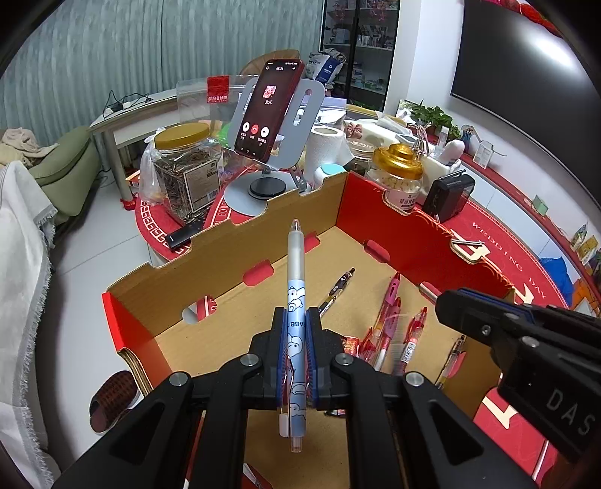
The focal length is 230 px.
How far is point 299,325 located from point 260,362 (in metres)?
0.039

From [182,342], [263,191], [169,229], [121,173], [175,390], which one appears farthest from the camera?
[121,173]

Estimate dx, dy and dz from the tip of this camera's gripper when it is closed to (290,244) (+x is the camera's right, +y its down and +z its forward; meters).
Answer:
(-0.002, -0.043, 0.013)

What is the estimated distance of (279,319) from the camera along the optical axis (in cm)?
10.6

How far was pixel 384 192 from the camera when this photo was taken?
0.245m

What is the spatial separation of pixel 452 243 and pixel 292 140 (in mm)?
226

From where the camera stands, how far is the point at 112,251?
827mm

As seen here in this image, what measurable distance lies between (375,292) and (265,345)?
194 millimetres

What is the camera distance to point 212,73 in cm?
142.7

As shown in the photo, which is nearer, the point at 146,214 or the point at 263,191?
the point at 263,191

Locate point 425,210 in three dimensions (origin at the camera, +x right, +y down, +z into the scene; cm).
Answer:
(21.9, -7.8, 33.8)

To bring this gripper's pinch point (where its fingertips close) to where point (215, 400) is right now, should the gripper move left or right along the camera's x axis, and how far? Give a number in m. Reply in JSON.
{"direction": "left", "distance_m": 0.024}

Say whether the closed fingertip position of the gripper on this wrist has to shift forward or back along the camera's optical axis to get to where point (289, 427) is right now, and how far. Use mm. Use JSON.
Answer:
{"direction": "back", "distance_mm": 38}

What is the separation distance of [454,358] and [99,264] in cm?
120.8

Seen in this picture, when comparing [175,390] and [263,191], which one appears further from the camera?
[263,191]

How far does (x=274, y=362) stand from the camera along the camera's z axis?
0.257 ft

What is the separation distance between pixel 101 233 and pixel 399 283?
1.316 m

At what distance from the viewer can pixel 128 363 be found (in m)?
0.107

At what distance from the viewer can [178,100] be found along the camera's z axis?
36.1 cm

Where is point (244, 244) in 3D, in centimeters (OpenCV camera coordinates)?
(-4.9, -1.2, 22.1)

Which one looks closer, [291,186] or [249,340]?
[249,340]

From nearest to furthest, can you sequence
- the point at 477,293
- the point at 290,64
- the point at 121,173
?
the point at 477,293
the point at 290,64
the point at 121,173

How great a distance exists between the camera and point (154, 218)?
0.445 meters

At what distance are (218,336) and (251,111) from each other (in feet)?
0.993

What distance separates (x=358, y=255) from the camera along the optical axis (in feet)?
0.956

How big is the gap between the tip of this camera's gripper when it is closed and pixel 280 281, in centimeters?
12.6

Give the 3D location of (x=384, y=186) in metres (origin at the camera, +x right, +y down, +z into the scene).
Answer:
(0.141, -0.110, 0.331)
